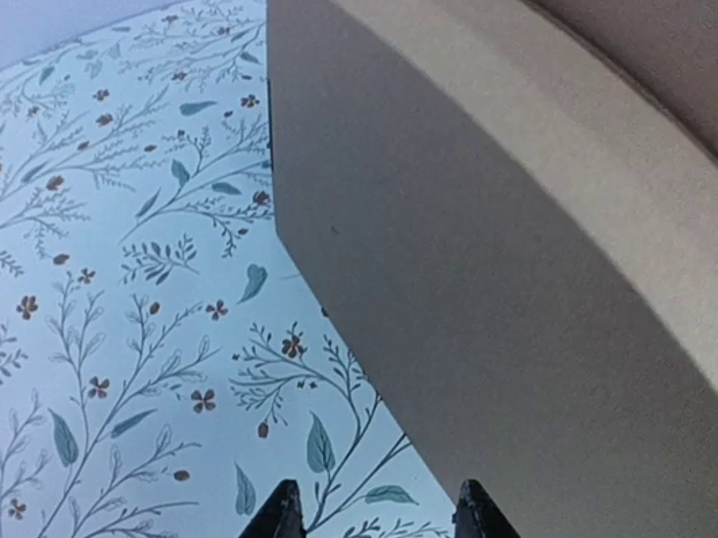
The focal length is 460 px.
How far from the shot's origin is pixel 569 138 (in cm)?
9.7

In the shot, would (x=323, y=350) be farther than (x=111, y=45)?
No

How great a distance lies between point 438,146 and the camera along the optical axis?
0.371 ft

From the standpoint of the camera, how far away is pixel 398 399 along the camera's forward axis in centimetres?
21.9

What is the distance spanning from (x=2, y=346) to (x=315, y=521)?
0.214m

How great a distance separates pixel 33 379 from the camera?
0.718 ft

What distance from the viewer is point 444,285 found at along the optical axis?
0.139 m

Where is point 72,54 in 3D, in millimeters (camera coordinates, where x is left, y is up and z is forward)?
(304, 223, 386)

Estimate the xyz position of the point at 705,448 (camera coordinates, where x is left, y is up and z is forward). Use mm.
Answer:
(-71, -38, 72)

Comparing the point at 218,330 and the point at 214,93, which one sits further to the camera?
the point at 214,93

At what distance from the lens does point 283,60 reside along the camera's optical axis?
168mm

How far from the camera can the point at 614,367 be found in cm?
8.9

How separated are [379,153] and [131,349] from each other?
0.187m

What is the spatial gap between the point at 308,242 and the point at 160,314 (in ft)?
0.331

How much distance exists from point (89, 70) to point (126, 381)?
0.323 m

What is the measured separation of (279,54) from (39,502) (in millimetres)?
251

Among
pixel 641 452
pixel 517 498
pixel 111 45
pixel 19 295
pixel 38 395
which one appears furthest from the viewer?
pixel 111 45

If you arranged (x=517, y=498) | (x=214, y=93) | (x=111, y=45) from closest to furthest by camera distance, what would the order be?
(x=517, y=498) < (x=214, y=93) < (x=111, y=45)

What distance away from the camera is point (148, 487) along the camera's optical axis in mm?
200

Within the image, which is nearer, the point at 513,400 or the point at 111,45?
the point at 513,400

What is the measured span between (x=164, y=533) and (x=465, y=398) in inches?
6.41

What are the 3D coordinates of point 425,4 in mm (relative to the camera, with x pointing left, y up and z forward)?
(-20, 81, 124)

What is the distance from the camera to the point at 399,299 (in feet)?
0.562
